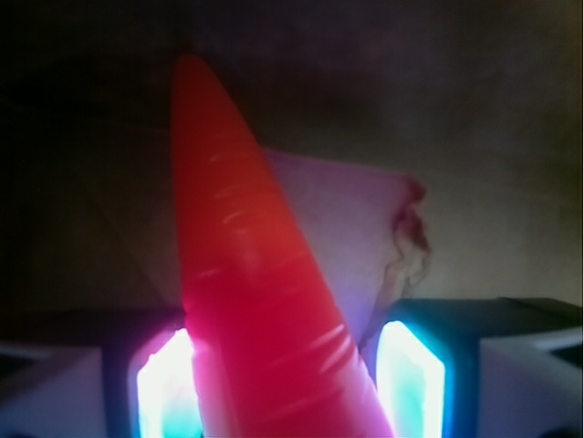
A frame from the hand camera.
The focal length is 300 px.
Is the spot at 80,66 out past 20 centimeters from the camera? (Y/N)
N
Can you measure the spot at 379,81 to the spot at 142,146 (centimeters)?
Roughly 8.3 centimeters
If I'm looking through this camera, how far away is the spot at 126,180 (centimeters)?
Roughly 9.7 centimeters
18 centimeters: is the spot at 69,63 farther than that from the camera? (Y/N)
N
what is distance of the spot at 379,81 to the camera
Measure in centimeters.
Roughly 10.1 centimeters
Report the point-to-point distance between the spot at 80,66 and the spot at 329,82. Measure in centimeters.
Roughly 8.3 centimeters
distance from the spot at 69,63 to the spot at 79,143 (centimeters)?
Roughly 2.7 centimeters
